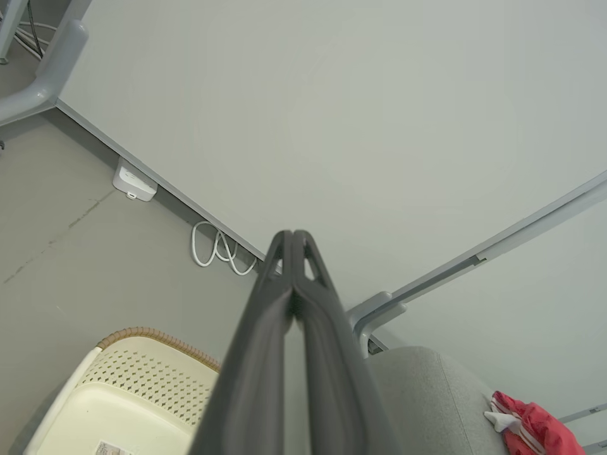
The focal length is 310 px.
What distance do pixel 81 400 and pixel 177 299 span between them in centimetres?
24.8

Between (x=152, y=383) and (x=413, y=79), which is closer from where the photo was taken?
(x=152, y=383)

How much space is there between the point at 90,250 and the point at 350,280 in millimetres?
626

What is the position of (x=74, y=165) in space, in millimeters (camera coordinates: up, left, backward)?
(134, 491, -644)

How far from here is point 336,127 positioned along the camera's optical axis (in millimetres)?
629

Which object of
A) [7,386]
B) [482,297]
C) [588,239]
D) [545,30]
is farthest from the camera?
[482,297]

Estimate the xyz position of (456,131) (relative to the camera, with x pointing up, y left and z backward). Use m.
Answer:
(0.198, -0.313, -0.625)

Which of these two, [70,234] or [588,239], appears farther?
[588,239]

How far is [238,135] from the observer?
0.644m

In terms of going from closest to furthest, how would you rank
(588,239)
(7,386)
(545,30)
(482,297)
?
(7,386), (545,30), (588,239), (482,297)

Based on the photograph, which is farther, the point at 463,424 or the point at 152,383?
the point at 463,424

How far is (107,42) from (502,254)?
1016 mm

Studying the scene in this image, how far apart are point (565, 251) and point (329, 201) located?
0.640m

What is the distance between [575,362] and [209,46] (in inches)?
58.82

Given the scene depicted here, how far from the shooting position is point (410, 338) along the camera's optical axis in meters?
1.036

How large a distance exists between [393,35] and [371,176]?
277 millimetres

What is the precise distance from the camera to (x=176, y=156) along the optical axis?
26.54 inches

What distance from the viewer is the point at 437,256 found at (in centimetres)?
82.0

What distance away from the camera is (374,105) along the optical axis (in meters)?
0.601

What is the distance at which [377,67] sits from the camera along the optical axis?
0.562m

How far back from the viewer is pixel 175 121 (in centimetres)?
63.0

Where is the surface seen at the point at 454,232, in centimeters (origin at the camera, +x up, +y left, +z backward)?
(-1.3, -37.8, -77.4)

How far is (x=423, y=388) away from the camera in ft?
1.940
